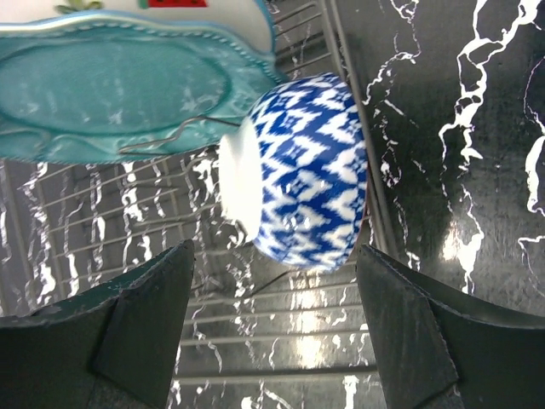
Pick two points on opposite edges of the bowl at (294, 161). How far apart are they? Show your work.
Actual size ≈ 9.6 cm
Opposite edges: (292, 81), (292, 266)
Size in the image = 266 - 81 = 185 px
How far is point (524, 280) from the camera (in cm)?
22.2
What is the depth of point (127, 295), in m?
0.088
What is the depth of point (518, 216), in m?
0.220
